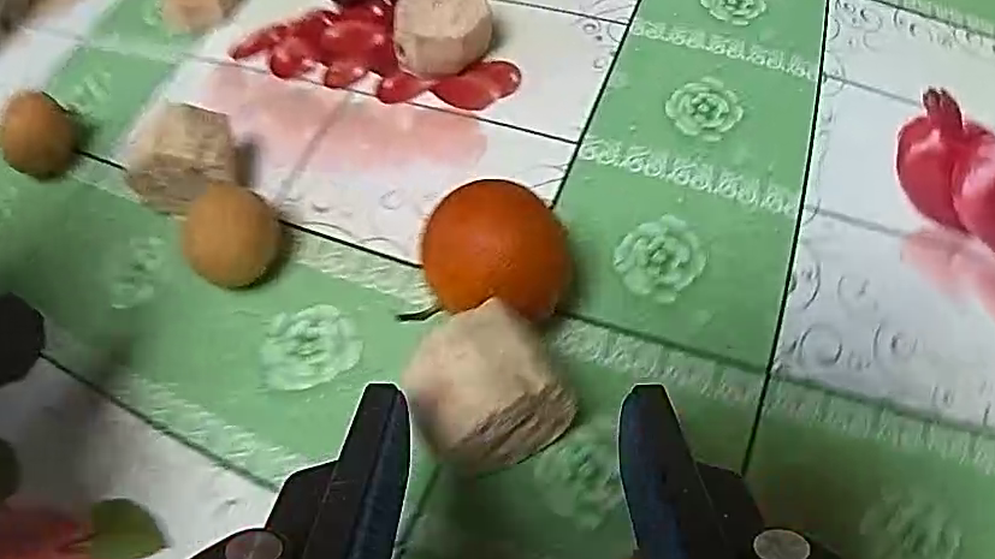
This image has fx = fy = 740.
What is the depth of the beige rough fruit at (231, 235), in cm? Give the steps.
Real size ≈ 2.3 cm
Edges: (216, 284), (247, 189)
Size in pixels = sqrt((247 - 216)^2 + (284 - 189)^2) = 100 px
Distance from the camera = focal length * real size / size in pixels = 740 * 2.3 / 100 = 17.0 cm
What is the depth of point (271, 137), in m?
0.200
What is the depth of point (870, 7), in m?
0.213
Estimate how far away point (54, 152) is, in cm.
19.5
